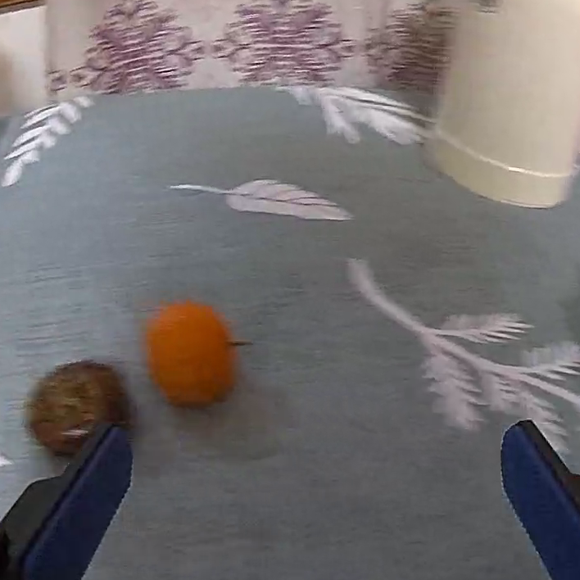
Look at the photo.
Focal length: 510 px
**Of the two, the orange fruit at 188,353 and the grey leaf-patterned tablecloth at 317,574, which one is farther back?**
orange fruit

**What's the grasp width for the orange fruit at 188,353? In cm, please. Leave out the unit.**
3.7

**What distance separates the brown round fruit at 74,409 from the camera? In cm, please. Leave out the unit.**
16.4

